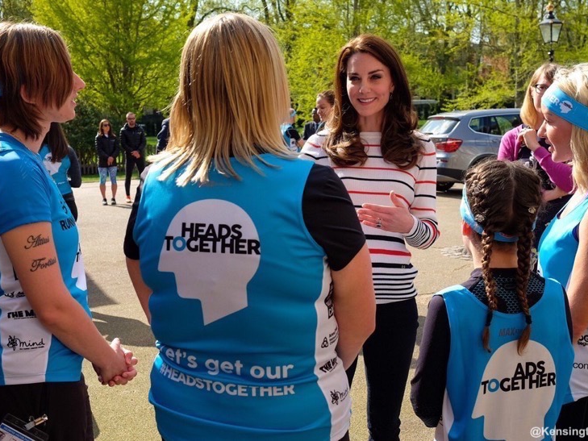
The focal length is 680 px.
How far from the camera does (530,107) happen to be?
4.17m

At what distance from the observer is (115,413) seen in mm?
4162

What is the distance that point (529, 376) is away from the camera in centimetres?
209

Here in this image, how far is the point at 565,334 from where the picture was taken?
2117 millimetres

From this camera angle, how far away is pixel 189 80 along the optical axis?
1.80 meters

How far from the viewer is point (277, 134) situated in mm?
1800

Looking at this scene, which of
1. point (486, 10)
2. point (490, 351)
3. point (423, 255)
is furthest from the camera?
point (486, 10)

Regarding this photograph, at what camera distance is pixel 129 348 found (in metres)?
5.26

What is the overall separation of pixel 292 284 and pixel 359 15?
2834 cm

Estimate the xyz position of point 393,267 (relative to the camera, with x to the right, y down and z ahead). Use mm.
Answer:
(422, 199, 2860)

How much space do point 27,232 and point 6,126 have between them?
0.42 m

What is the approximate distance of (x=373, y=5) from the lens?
29069 millimetres

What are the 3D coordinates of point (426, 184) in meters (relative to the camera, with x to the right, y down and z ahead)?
(0.60, -0.16, 3.03)

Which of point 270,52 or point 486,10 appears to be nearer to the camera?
point 270,52

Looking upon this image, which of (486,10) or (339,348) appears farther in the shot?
(486,10)

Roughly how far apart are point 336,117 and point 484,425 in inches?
64.0

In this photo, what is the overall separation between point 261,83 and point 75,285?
3.16ft

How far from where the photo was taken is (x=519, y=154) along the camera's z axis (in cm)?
421

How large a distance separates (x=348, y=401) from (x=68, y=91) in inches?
53.0

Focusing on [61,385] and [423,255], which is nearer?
[61,385]

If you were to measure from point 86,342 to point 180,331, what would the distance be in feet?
1.66

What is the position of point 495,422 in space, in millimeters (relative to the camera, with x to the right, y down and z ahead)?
(633, 633, 2100)

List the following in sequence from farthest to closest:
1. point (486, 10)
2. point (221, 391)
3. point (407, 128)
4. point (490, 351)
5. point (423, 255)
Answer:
point (486, 10)
point (423, 255)
point (407, 128)
point (490, 351)
point (221, 391)
